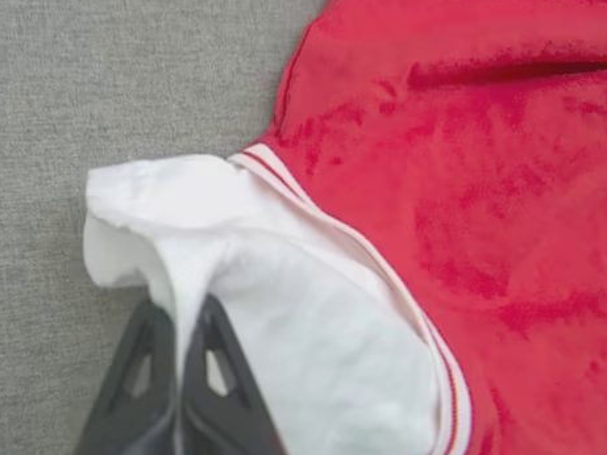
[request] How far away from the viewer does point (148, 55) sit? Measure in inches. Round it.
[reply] Roughly 9 inches from the viewpoint.
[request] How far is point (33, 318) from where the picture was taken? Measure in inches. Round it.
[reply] That's 7 inches.
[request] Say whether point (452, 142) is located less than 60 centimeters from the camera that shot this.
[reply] Yep.
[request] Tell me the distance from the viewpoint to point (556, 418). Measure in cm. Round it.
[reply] Estimated at 24 centimeters.
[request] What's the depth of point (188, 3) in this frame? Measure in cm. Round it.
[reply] 24 centimeters, roughly.
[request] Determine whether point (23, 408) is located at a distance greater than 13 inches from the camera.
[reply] Nope.
